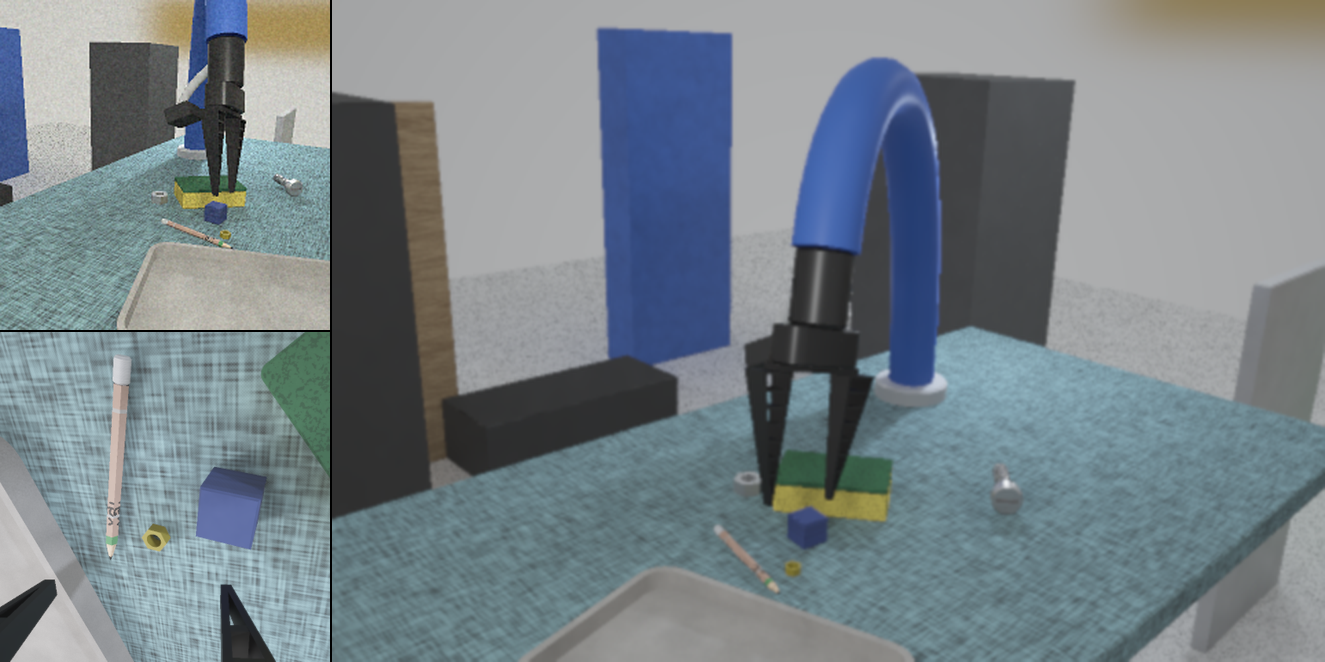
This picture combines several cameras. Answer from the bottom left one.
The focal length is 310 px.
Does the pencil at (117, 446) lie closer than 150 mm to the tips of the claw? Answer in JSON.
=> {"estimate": true}
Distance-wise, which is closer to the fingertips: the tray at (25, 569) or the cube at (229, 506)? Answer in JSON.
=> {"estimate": "cube"}
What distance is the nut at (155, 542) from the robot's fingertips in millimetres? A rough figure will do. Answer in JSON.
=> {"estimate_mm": 56}
